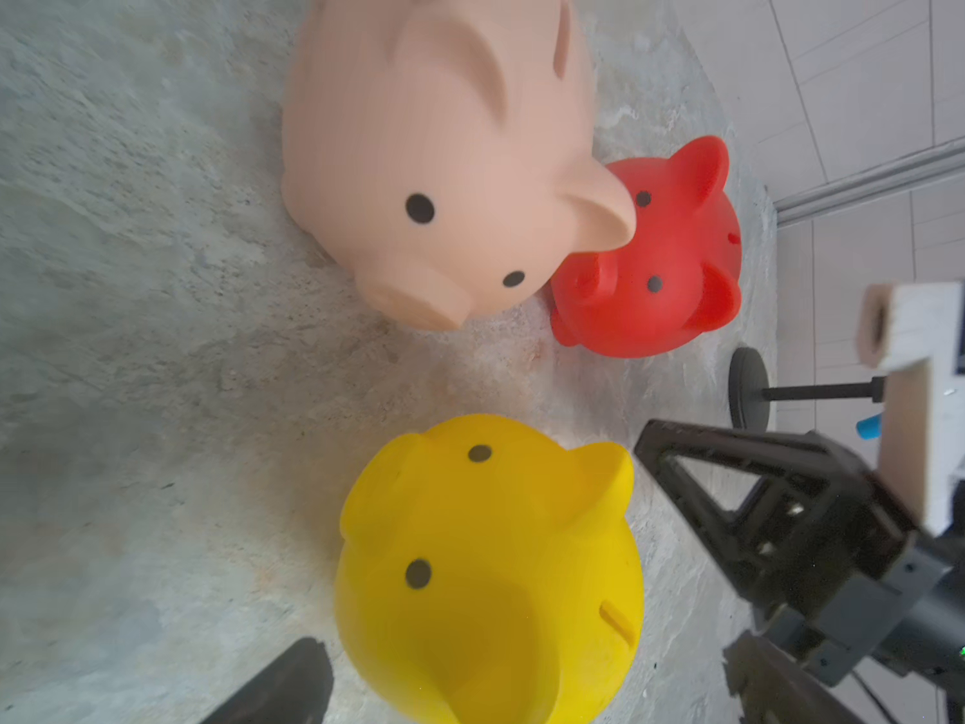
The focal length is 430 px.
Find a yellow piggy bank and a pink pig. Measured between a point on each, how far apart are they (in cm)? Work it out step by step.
Yellow piggy bank: pixel (490, 602), depth ≈ 10.6 cm
Pink pig: pixel (447, 183), depth ≈ 11.7 cm
Gap in the image plane ≈ 10.2 cm
Depth gap = 11.7 − 10.6 = 1.1 cm
Straight-line distance = √(gap in the image plane² + depth gap²) = √(10.2² + 1.1²) = 10.3 cm
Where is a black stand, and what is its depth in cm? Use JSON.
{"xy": [752, 398], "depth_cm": 51.9}
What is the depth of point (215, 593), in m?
0.139
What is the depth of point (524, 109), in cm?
11.7
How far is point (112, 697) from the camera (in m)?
0.121
